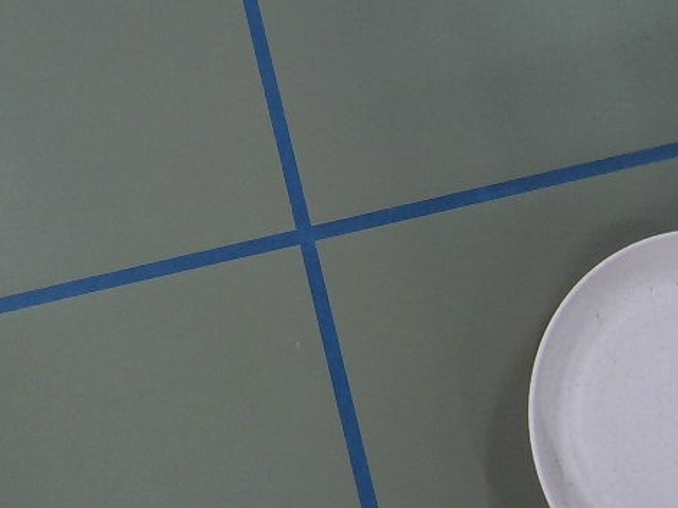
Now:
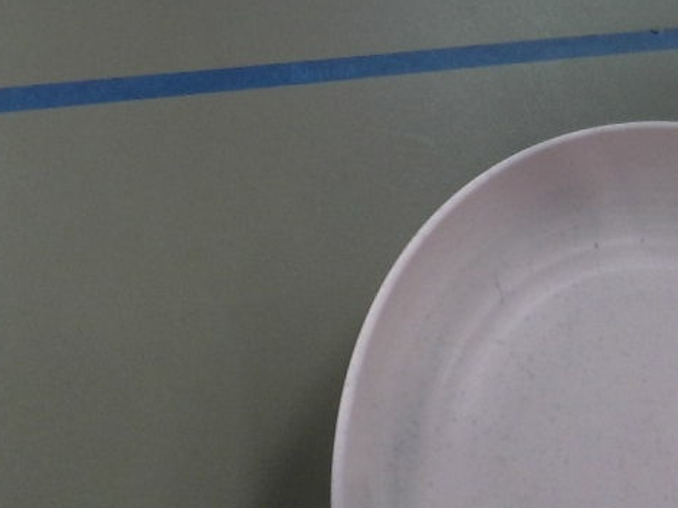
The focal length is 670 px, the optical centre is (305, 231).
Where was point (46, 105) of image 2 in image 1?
[353, 230]
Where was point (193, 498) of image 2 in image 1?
[457, 424]
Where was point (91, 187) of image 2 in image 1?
[384, 275]
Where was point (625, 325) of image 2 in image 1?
[666, 331]
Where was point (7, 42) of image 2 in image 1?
[325, 194]
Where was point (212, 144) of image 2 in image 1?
[441, 244]
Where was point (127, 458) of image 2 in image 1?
[425, 407]
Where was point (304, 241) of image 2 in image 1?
[495, 295]
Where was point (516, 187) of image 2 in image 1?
[609, 272]
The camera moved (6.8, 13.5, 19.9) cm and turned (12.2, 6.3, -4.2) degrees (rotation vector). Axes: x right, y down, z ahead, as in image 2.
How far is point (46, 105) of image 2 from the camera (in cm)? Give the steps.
In image 1: (353, 230)
Lens distortion: small
With the camera's turn undone = (353, 230) rotated by (-12.2, -6.3, 4.2) degrees = (274, 376)
Shift in y = 376 - 105 = 271 px
Pixels from centre = 376 - 231 = 145 px
Depth = (focal length · move down - pixels from centre · move ahead) / shift = (670 · 13.5 - 145 · 19.9) / 271 = (9045 - 2885.5) / 271 = 6159.5 / 271 = 22.7 cm
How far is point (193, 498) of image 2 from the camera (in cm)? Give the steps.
In image 1: (457, 424)
Lens distortion: small
With the camera's turn undone = (457, 424) rotated by (-12.2, -6.3, 4.2) degrees = (370, 595)
Shift in x = 370 - 193 = 177 px
Pixels from centre = 370 - 305 = 65 px
Depth = (focal length · move right - pixels from centre · move ahead) / shift = (670 · 6.8 - 65 · 19.9) / 177 = (4556 - 1293.5) / 177 = 3262.5 / 177 = 18.4 cm
